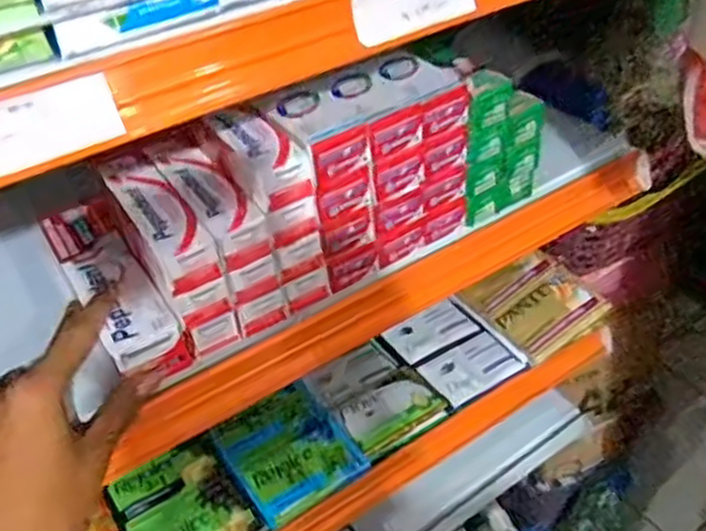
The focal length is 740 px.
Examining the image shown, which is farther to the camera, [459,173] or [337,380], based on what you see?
[337,380]

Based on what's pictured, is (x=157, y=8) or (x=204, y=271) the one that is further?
(x=204, y=271)

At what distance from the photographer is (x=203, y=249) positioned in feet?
1.345

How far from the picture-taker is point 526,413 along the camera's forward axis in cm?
81.3

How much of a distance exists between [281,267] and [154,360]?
92 mm

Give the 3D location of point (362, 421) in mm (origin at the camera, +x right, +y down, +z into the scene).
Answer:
(8, 133, 631)

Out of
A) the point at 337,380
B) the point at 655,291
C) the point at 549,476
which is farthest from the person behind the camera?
the point at 549,476

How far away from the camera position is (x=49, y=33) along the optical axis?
0.309 meters

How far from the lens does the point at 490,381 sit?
0.666 meters

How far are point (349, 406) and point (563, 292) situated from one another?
23.4cm

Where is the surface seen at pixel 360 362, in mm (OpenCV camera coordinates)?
(7, 93, 706)

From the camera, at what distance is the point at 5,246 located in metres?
0.533

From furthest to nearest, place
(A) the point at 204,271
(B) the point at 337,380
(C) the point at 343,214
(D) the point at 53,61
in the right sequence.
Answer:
(B) the point at 337,380, (C) the point at 343,214, (A) the point at 204,271, (D) the point at 53,61

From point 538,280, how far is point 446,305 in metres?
0.097

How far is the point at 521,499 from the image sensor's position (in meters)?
1.033

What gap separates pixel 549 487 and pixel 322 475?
1.734ft

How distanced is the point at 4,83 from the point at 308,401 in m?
0.405

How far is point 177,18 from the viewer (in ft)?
1.096

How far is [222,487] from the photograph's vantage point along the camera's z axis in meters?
0.582

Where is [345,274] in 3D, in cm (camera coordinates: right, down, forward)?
(-0.5, 0.6, 48.7)

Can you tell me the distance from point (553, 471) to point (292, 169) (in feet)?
2.427

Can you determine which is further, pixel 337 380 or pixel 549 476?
pixel 549 476

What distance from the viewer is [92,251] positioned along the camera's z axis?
0.481 meters
